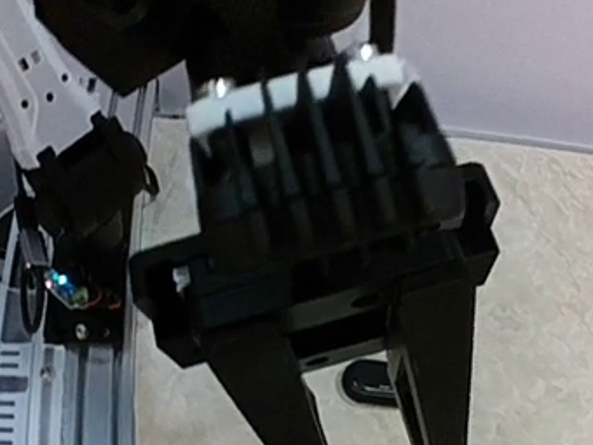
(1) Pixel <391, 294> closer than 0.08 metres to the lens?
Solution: no
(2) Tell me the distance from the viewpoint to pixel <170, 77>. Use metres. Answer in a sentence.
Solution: The camera sees pixel <170, 77> at a depth of 0.65 metres.
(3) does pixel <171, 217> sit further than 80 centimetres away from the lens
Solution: no
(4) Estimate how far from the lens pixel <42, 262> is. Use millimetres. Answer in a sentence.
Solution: Pixel <42, 262> sits 436 millimetres from the camera.
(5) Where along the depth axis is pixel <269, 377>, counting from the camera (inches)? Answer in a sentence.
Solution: Pixel <269, 377> sits 6 inches from the camera.
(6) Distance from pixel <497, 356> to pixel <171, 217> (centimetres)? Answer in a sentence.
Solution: Measured point to point, pixel <171, 217> and pixel <497, 356> are 34 centimetres apart.
